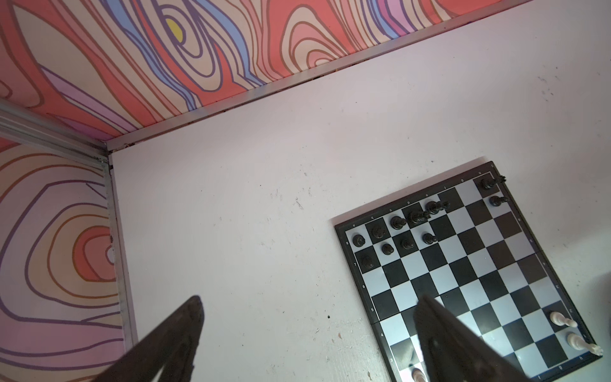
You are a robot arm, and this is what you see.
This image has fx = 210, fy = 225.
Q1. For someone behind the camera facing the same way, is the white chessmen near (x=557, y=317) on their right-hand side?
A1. yes

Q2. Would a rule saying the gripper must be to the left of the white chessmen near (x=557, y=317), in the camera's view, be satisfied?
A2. yes

